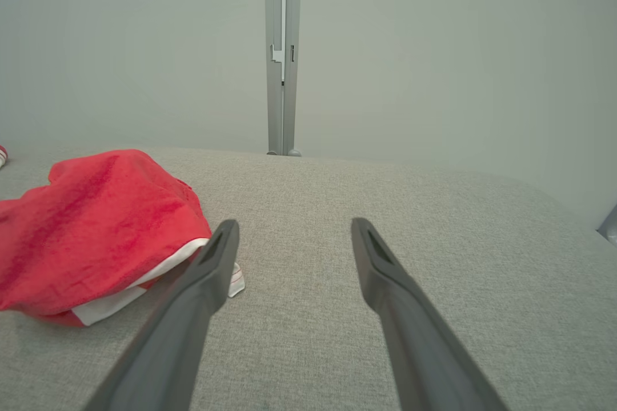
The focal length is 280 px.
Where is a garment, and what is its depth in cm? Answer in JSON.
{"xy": [75, 246], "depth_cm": 17.4}
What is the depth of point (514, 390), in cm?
16.8
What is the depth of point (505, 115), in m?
0.561
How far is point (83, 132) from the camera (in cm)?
73.2
